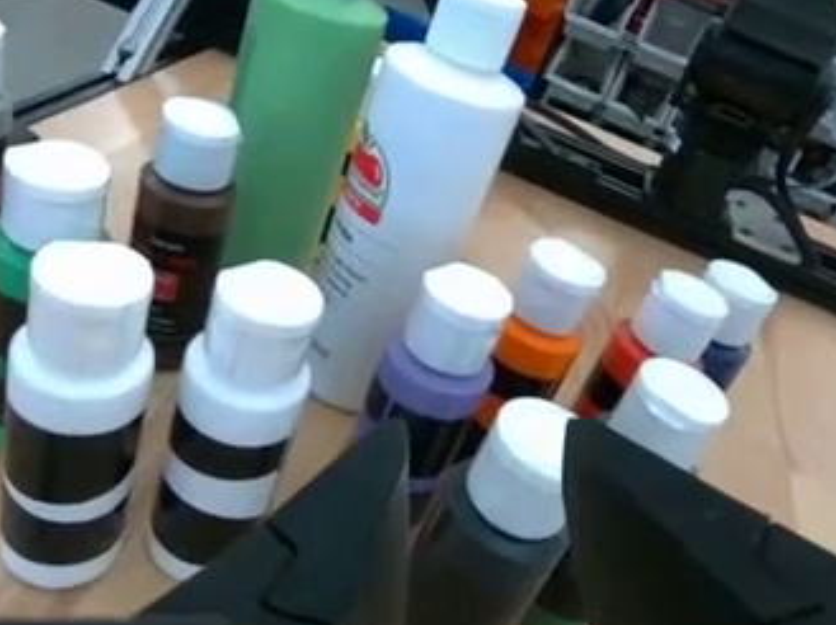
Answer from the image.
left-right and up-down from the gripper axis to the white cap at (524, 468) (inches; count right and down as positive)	0.7, 1.7
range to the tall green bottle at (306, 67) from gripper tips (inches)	8.6
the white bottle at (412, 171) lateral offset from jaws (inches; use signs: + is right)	-0.3
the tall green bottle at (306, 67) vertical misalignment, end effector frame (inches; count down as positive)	-1.4
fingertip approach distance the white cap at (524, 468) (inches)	2.7
